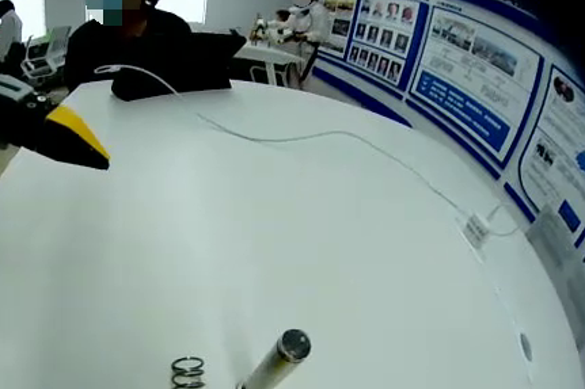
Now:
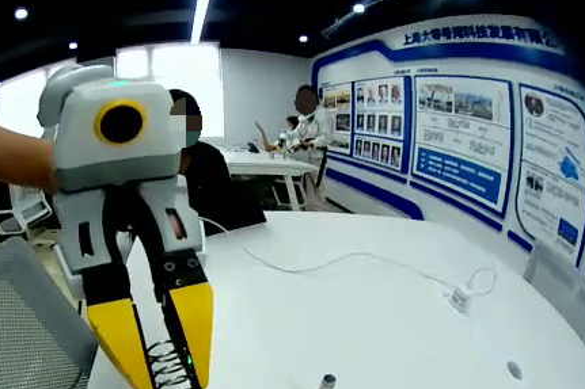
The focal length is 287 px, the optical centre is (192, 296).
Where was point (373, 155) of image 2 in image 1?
[370, 64]
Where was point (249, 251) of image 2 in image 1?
[201, 114]
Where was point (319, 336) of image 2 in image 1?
[285, 233]
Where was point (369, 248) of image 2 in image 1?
[362, 137]
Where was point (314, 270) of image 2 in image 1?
[286, 142]
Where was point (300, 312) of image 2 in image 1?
[258, 191]
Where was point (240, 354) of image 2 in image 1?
[143, 251]
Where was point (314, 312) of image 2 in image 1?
[280, 194]
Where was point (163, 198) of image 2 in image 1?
moved
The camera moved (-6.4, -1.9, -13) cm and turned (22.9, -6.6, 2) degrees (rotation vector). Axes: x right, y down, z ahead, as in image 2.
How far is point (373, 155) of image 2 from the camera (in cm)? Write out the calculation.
Same point in image 1: (370, 64)
Lens distortion: too large to triangulate
Depth by eye ~ 256.4 cm
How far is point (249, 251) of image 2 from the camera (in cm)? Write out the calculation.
Same point in image 1: (201, 114)
Lens distortion: too large to triangulate
Depth by eye ~ 54.7 cm
